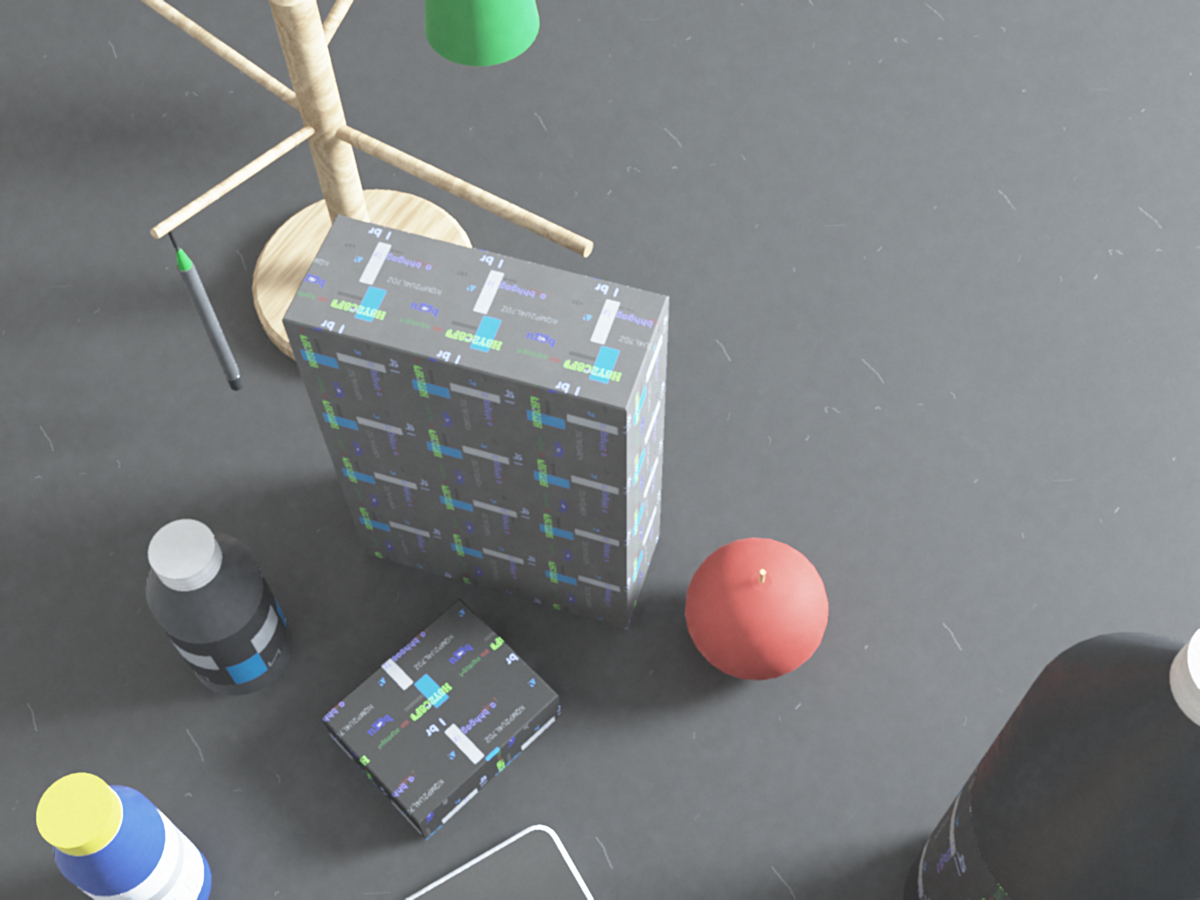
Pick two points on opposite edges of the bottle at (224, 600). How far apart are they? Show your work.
Physical span ~ 5.1 cm
Edge pixels: (166, 632), (264, 579)
Span in pixels = sqrt((264 - 166)**2 + (632 - 579)**2) = 111 px
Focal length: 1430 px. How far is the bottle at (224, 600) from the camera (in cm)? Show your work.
Depth = focal length * physical span / span in pixels = 1430 * 5.1 / 111 = 65.7 cm
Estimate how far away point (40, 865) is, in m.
0.690
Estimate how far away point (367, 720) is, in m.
0.694
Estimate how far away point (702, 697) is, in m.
0.728
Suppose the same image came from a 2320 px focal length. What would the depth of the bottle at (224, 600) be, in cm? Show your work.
Depth = focal length * physical span / span in pixels = 2320 * 5.1 / 111 = 106.6 cm
